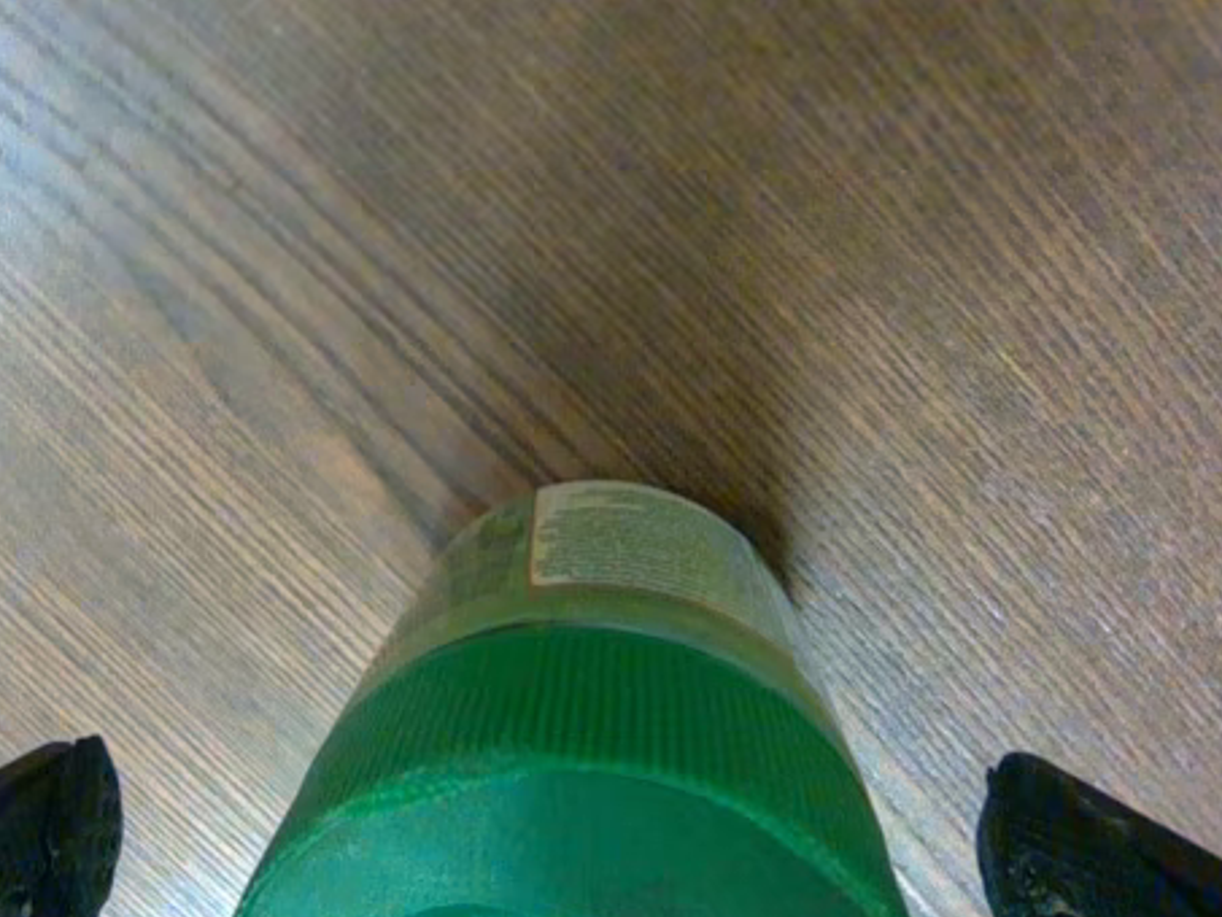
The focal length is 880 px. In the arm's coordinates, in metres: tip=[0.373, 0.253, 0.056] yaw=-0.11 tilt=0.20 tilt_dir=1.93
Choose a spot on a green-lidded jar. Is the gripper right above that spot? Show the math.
Green-lidded jar: pixel (584, 805)
Where the gripper would land: (524, 801)
Error right in the picture ≈ 0.007 m
Error up in the picture ≈ 0.014 m
Picture right, in the arm's axes = (cos(yaw), sin(yaw)) = (cos(-0.11), sin(-0.11)) = (0.994, -0.110)
Picture up, in the arm's axes = (-sin(yaw), cos(yaw)) = (0.110, 0.994)
Move = error right × picture right + error up × picture up = 0.007 × (0.994, -0.110) + 0.014 × (0.110, 0.994) = (0.008, 0.013) m
New position = tip + move = (0.373, 0.253) + (0.008, 0.013) = (0.381, 0.266) m
Distance to move = √(0.008² + 0.013²) = 0.015 m
Lined up (within 0.02 m)? 0.015 < 0.02, so yes
